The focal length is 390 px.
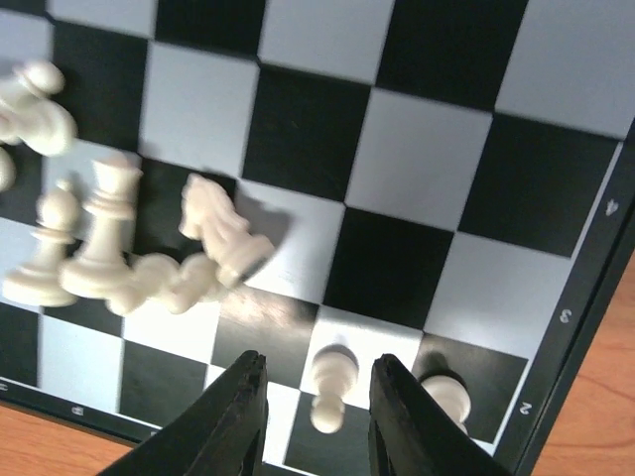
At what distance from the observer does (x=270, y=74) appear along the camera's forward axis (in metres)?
0.105

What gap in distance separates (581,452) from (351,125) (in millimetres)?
138

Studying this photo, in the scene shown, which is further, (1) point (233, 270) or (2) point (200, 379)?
(2) point (200, 379)

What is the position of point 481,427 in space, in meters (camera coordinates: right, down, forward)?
(0.052, 0.060, 0.121)

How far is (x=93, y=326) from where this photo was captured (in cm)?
13.3

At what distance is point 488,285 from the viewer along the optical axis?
0.110 m

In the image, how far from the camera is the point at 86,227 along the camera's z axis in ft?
0.407

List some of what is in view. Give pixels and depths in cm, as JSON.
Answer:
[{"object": "white pawn", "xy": [329, 390], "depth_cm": 11.1}]

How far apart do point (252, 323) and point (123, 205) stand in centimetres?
5.2

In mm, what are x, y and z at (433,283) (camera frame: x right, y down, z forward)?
(33, 14, 112)

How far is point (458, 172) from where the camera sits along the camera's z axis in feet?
0.340

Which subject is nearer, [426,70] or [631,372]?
[426,70]

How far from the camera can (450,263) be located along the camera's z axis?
0.360ft

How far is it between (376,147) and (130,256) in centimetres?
8.4

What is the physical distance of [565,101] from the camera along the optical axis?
96 mm

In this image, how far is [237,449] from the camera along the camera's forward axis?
0.072 metres

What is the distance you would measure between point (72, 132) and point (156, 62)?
0.034 meters
